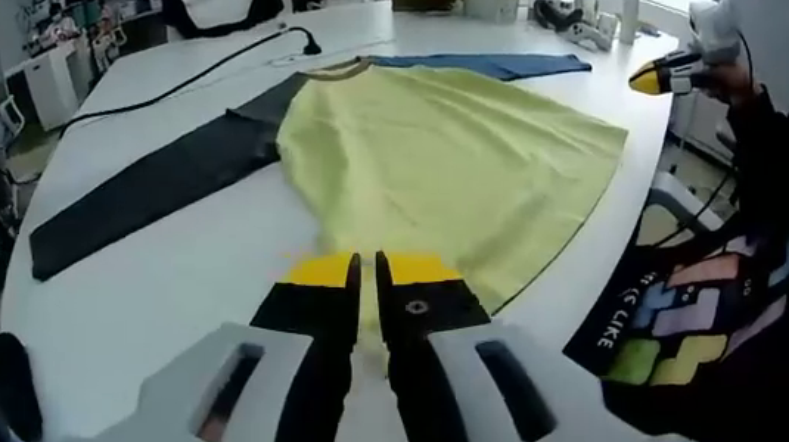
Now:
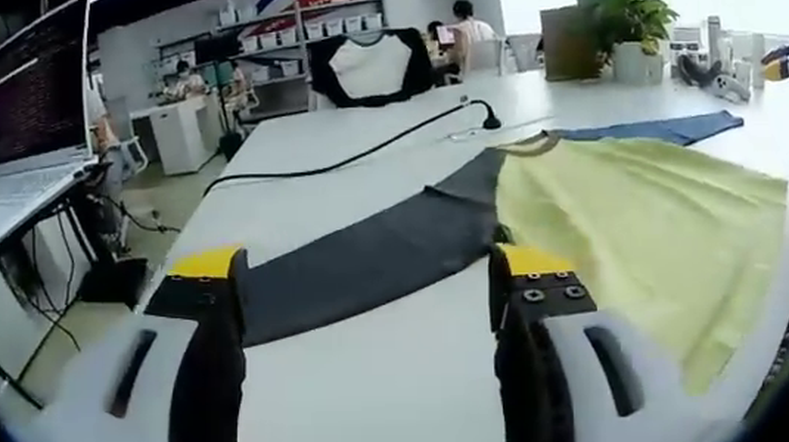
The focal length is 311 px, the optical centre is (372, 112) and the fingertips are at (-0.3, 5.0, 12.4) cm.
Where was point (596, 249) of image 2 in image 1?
[357, 168]
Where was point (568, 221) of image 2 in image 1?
[337, 140]
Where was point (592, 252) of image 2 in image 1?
[350, 171]
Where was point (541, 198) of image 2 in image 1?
[322, 118]
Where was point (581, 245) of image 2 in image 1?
[342, 163]
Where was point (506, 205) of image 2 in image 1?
[288, 125]
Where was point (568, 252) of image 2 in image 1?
[327, 168]
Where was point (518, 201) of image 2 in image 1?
[300, 121]
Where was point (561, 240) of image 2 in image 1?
[321, 157]
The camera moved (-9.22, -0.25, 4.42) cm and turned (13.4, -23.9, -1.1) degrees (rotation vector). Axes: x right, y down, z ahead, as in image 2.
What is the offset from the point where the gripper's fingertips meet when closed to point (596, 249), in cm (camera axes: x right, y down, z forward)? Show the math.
In image 1: (357, 168)
Lens distortion: too large to triangulate
Estimated depth: about 18.3 cm
Right of the camera: about 18.1 cm
Down from the camera: about 11.1 cm
Offset = (right, down, depth) - fingertips = (18.1, 11.1, 18.3) - (-0.3, 5.0, 12.4) = (18.4, 6.1, 5.9) cm
Between the fingers? no
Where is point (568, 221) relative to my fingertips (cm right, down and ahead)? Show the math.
In image 1: (337, 140)
Lens distortion: too large to triangulate
Estimated depth: about 23.0 cm
Right of the camera: about 18.0 cm
Down from the camera: about 10.0 cm
Offset = (right, down, depth) - fingertips = (18.0, 10.0, 23.0) - (-0.3, 5.0, 12.4) = (18.3, 5.0, 10.6) cm
Between the fingers? no
